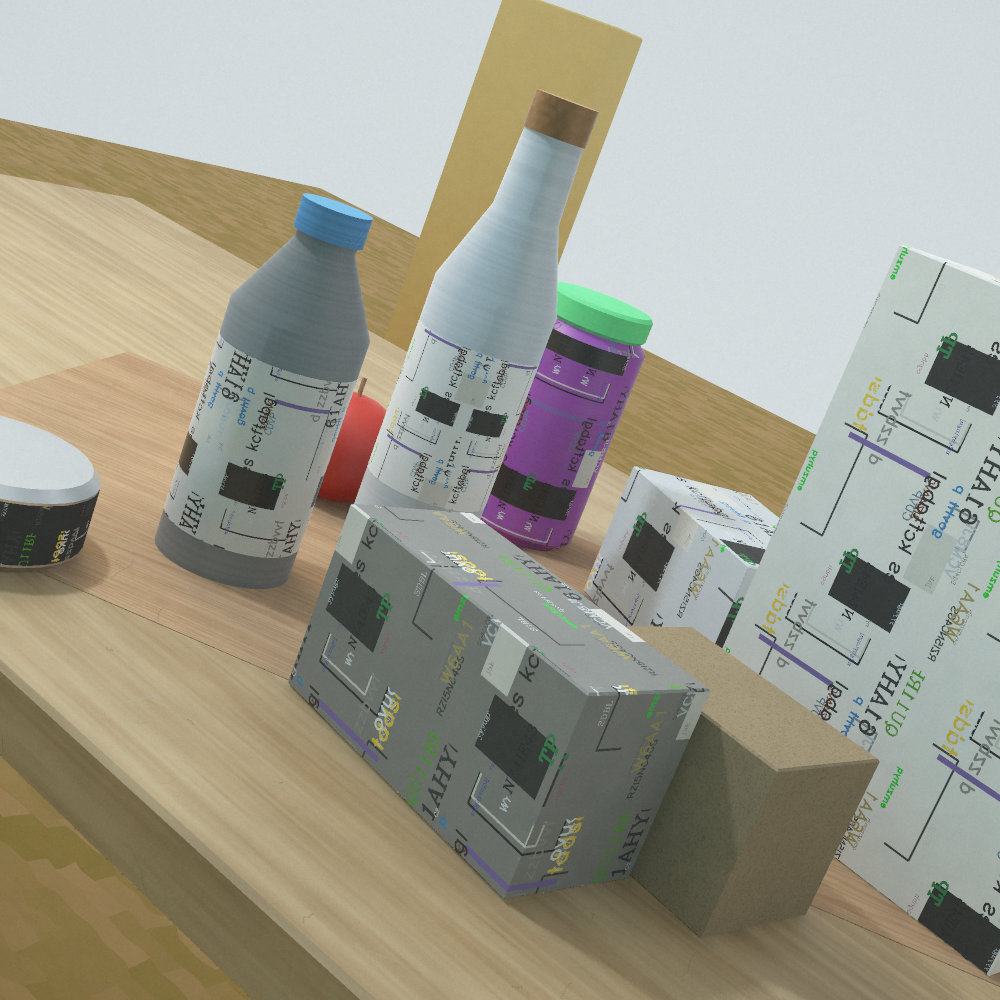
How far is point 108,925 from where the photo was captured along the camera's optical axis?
1.419 meters

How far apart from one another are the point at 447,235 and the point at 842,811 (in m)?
3.393

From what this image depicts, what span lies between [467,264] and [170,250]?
61.3cm

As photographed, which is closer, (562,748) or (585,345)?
(562,748)

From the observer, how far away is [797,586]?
0.615 meters

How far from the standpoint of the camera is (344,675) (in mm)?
543

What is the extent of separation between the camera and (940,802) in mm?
564

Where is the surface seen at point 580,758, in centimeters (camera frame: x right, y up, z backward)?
(2.5, -8.0, -47.0)

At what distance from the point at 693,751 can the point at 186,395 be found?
459 millimetres

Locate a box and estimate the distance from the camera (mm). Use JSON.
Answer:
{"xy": [494, 698], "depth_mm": 487}

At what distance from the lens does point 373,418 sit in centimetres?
76.2

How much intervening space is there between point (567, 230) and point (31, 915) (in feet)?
8.549

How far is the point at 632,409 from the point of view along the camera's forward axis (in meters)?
4.632

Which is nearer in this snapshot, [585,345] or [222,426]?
[222,426]

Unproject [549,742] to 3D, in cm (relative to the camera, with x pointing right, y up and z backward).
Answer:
(1.5, -7.5, -46.8)

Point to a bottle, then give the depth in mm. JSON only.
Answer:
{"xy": [482, 330], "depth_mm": 677}

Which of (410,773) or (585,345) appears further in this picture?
(585,345)

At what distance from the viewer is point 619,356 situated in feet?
2.600

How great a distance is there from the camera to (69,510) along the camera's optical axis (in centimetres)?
57.4
